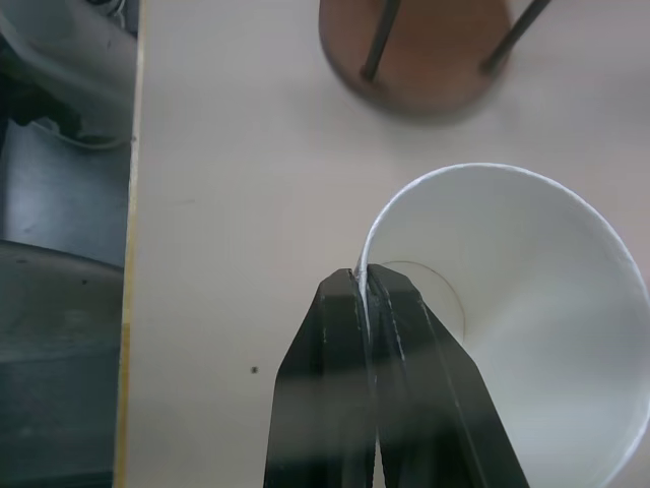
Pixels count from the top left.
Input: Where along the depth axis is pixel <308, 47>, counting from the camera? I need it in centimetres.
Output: 21.5 centimetres or so.
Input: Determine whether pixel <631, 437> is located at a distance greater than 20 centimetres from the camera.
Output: no
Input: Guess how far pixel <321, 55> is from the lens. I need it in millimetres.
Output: 215 millimetres, roughly.
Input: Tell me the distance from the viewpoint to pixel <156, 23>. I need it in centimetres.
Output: Roughly 20.8 centimetres from the viewpoint.
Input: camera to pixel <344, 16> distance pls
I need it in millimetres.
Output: Around 210 millimetres.
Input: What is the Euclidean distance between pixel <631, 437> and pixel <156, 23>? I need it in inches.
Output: Around 9.9 inches, point to point.
